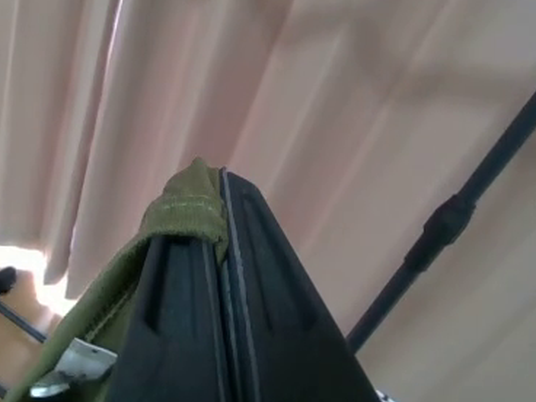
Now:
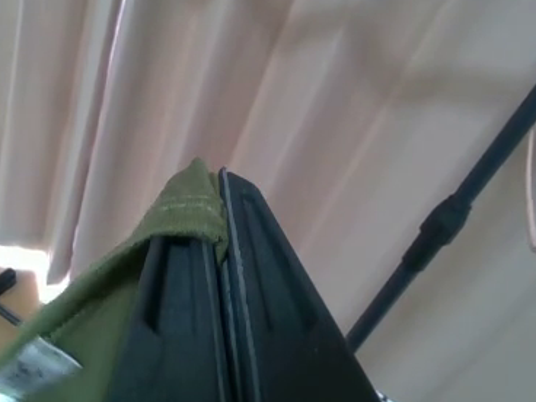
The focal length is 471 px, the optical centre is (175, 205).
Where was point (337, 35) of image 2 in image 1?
[339, 32]
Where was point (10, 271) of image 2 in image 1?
[10, 270]
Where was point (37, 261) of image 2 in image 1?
[33, 260]
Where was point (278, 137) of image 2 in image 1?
[279, 136]
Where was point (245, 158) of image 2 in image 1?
[245, 157]
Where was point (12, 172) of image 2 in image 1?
[11, 170]
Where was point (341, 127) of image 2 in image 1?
[343, 126]
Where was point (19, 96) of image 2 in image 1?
[18, 94]
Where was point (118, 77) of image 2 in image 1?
[117, 75]
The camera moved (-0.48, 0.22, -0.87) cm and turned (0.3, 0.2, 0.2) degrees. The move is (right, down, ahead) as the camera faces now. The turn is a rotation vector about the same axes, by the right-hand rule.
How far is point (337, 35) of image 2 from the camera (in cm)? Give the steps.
In image 1: (339, 32)
Lens distortion: small
Corrected for the turn = (339, 32) rotated by (-0.3, -0.2, -0.2) degrees = (336, 34)
Disparity in x = 336 − 337 = -1 px, too small to triangulate
Depth ≈ 71.8 cm
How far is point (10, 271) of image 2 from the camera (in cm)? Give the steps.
In image 1: (10, 270)
Lens distortion: small
Corrected for the turn = (10, 270) rotated by (-0.3, -0.2, -0.2) degrees = (8, 273)
Disparity in x = 8 − 10 = -2 px, too small to triangulate
Depth ≈ 122.7 cm
